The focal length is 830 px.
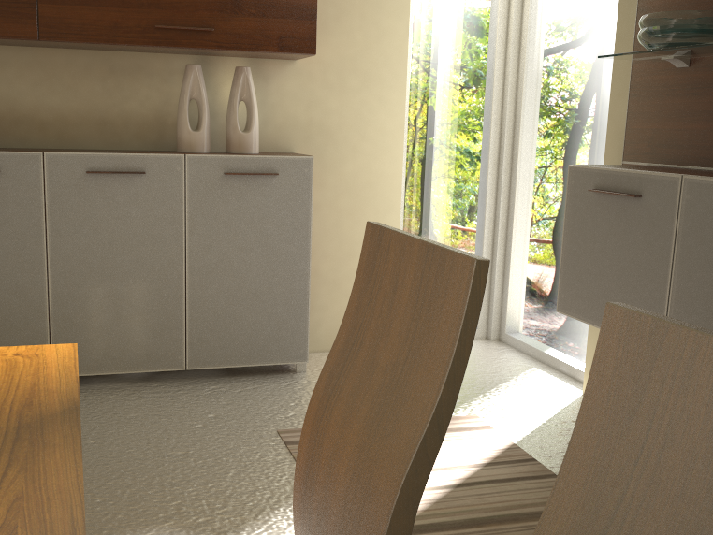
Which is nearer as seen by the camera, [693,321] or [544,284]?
[693,321]

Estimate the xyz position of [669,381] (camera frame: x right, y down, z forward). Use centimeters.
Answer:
(23, 9, 63)

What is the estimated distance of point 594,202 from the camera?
119 inches

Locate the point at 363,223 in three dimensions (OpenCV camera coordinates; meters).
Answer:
(0.03, -0.23, 4.24)

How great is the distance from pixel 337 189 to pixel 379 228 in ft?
9.82

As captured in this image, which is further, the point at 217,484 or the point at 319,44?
the point at 319,44

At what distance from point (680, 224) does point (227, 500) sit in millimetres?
1638

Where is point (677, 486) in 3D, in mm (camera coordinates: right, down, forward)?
(231, 158, 604)

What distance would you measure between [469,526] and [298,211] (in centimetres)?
176

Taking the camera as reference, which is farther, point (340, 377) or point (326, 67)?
point (326, 67)

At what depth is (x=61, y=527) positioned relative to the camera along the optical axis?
74cm

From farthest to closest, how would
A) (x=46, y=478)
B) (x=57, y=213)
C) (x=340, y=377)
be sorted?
(x=57, y=213) → (x=340, y=377) → (x=46, y=478)

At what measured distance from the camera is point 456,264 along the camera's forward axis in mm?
957

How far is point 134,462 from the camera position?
2.80 meters

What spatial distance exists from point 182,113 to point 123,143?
1.17ft

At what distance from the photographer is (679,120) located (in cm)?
310

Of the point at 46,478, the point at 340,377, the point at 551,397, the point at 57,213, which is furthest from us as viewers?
the point at 551,397

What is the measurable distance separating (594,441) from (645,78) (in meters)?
2.87

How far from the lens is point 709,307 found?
2490mm

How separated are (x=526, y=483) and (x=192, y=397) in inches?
57.9

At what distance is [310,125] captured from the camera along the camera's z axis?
13.3 ft

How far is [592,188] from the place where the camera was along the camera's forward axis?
3021mm

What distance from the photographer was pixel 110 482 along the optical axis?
104 inches
